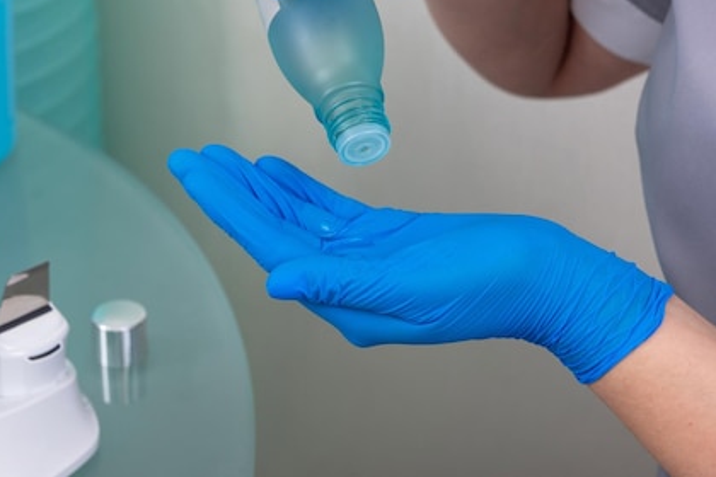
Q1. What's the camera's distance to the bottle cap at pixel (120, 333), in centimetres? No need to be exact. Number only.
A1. 93

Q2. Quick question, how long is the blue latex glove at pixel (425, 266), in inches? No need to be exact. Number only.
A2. 9

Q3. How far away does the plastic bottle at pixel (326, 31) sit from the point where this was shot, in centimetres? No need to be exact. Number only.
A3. 88

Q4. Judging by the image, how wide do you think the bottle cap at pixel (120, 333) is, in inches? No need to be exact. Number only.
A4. 1

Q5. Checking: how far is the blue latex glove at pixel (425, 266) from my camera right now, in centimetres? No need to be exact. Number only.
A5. 86

